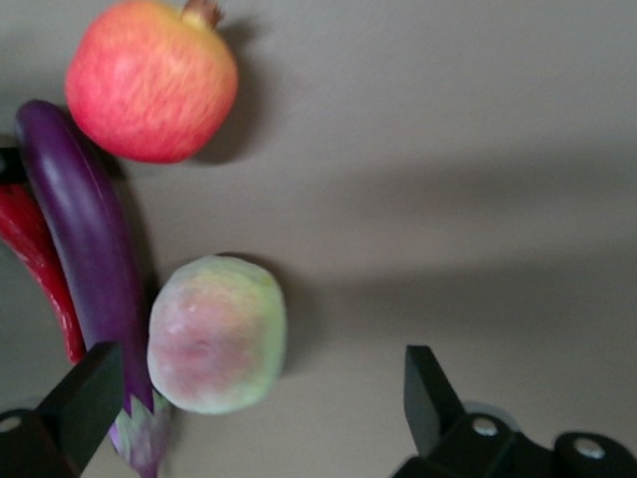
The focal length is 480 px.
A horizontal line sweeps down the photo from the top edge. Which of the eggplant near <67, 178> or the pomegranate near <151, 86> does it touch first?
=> the pomegranate
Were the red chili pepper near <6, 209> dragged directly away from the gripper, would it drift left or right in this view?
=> left
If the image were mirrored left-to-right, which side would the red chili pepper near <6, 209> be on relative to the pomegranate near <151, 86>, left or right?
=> right
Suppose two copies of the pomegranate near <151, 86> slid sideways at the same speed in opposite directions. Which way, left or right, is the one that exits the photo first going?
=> left
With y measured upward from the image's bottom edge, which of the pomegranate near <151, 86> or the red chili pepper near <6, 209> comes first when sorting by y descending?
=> the pomegranate
